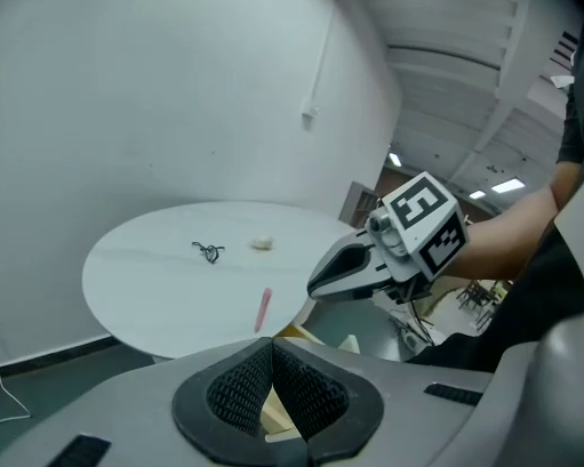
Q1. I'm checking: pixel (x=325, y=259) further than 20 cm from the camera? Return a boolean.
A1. true

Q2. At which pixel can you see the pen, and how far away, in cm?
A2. (x=263, y=310), 28.2 cm

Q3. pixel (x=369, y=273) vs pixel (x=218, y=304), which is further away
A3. pixel (x=218, y=304)

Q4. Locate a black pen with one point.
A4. no black pen in this image

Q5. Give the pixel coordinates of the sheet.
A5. sheet not found

